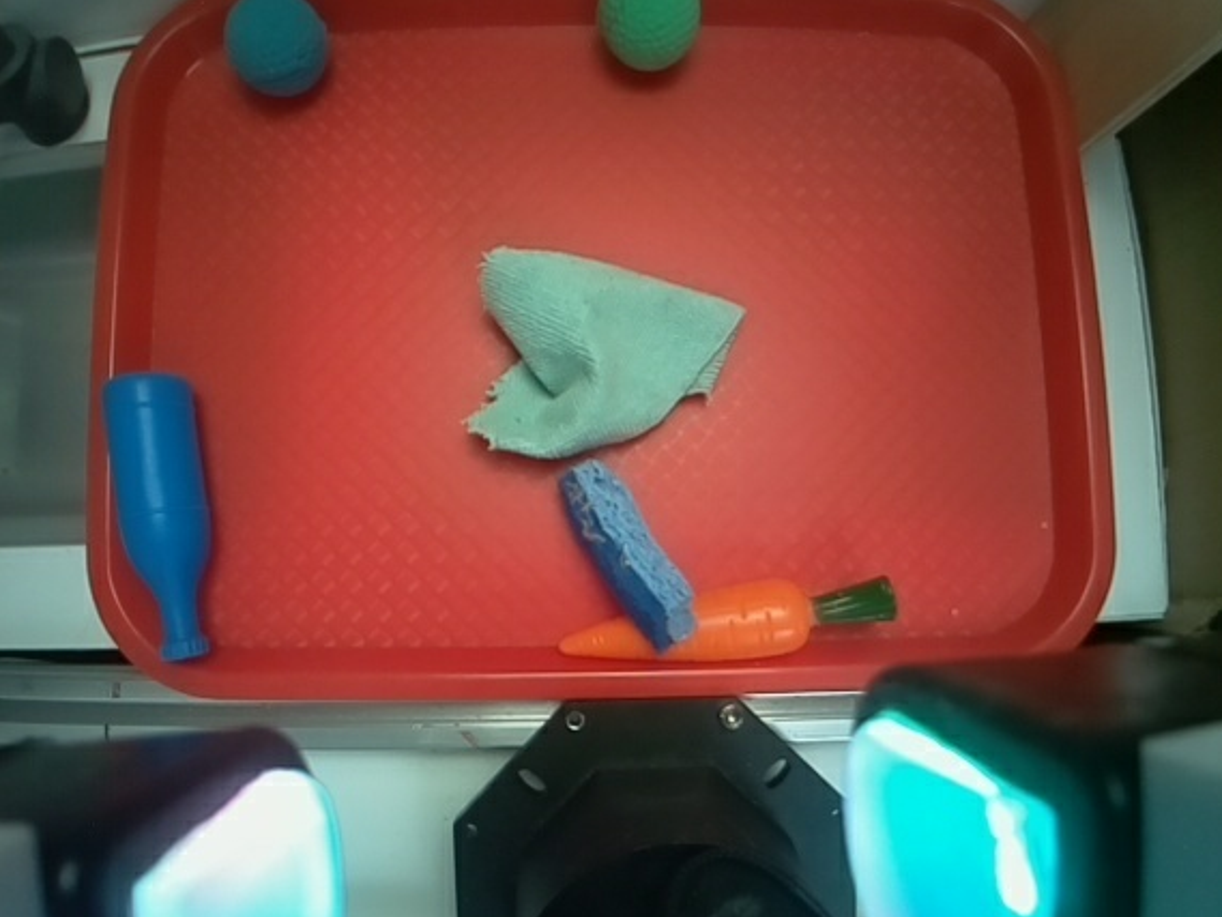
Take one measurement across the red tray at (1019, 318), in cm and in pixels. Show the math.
Real span ≈ 41.1 cm
Opposite edges: (93, 347), (1098, 347)
Apparent span = 1098 - 93 = 1005 px
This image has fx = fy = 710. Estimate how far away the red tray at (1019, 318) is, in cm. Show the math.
Distance = focal length × real span / apparent span = 710 × 41.1 / 1005 = 29.0 cm
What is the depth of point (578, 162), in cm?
29.4
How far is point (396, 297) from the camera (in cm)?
29.1
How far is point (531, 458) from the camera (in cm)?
28.9
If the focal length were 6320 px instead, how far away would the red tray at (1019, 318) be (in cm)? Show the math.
Distance = focal length × real span / apparent span = 6320 × 41.1 / 1005 = 258.5 cm
